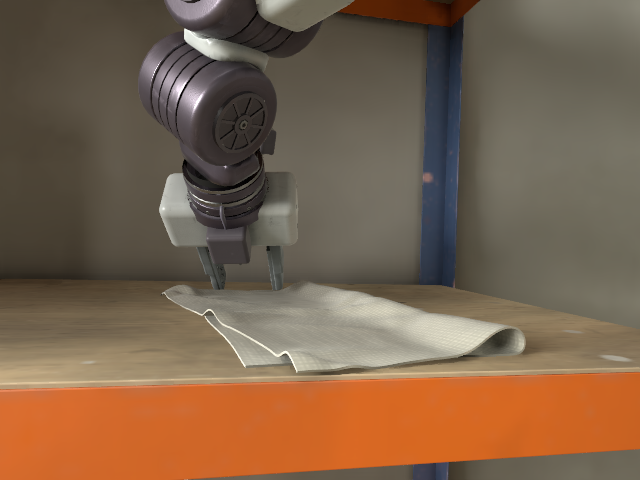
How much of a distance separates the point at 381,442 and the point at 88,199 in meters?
0.528

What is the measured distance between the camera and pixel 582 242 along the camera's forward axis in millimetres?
754

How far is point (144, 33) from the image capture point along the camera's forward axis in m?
0.618

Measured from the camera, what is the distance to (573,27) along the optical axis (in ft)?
2.455

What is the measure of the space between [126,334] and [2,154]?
44.2cm

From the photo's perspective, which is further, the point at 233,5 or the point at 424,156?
the point at 424,156

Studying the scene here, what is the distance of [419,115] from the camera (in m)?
0.697

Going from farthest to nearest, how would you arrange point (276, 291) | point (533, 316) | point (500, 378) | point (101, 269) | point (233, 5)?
point (101, 269) → point (276, 291) → point (533, 316) → point (233, 5) → point (500, 378)

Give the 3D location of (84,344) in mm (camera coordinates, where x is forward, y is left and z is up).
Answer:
(254, 127, -56)

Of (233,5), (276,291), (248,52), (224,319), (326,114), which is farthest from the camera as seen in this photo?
(326,114)

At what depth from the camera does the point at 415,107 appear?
69.5 centimetres

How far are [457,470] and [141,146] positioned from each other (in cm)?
65.2

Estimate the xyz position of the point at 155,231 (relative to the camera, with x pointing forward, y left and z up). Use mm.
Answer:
(623, 217, 11)

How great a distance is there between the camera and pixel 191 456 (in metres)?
0.198

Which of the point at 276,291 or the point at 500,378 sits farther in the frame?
the point at 276,291

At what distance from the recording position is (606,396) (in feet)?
0.784

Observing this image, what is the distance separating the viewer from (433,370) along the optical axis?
0.226m

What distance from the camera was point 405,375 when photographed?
0.721 ft

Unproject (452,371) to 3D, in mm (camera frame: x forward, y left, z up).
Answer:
(225, -63, -63)

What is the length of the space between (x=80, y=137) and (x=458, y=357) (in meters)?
0.552

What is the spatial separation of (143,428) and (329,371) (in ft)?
0.270

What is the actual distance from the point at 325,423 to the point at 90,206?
51.1 cm
